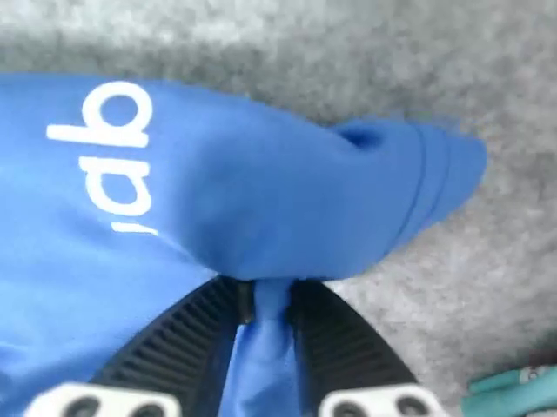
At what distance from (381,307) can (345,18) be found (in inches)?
3.30

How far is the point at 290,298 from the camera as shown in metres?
0.115

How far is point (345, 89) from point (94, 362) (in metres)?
0.127

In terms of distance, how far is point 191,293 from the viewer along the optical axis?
108mm

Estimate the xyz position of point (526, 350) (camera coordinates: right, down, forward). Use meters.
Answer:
(0.081, 0.048, 0.132)

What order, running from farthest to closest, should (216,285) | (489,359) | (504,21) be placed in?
(489,359) → (216,285) → (504,21)

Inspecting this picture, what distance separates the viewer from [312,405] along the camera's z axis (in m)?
0.077

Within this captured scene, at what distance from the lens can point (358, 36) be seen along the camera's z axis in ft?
0.260

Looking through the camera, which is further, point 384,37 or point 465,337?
point 465,337

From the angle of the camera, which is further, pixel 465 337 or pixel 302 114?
pixel 465 337

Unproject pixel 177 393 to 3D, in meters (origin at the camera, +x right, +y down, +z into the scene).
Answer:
(-0.022, 0.037, 0.078)

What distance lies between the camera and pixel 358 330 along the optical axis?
3.81 inches

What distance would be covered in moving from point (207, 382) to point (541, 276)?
96 millimetres

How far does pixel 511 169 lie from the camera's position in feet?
0.306

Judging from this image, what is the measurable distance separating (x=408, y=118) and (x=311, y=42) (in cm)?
2.7

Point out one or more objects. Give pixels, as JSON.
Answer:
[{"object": "blue shirt", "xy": [262, 200]}]

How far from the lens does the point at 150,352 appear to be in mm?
87

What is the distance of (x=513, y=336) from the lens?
128 mm
